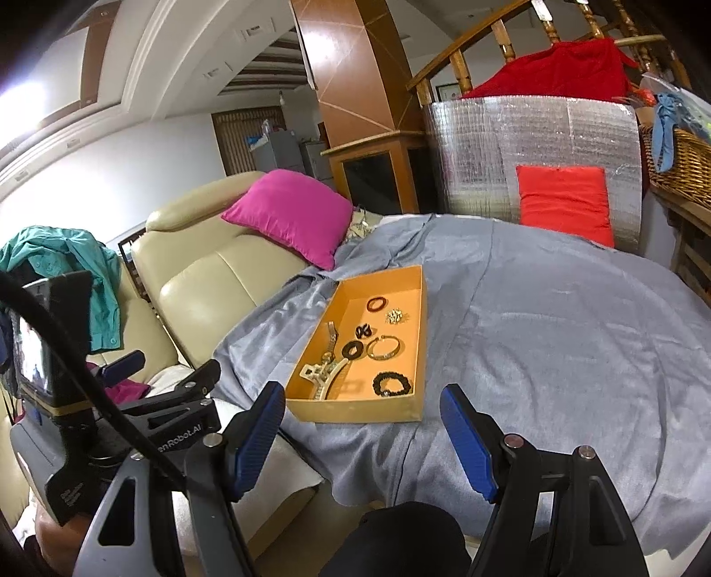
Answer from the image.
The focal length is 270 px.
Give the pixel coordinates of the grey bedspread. (556, 319)
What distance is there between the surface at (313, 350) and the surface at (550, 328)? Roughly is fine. Close to 45 cm.
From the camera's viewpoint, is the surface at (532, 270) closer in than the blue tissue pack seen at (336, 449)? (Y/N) The camera can't see the blue tissue pack from here.
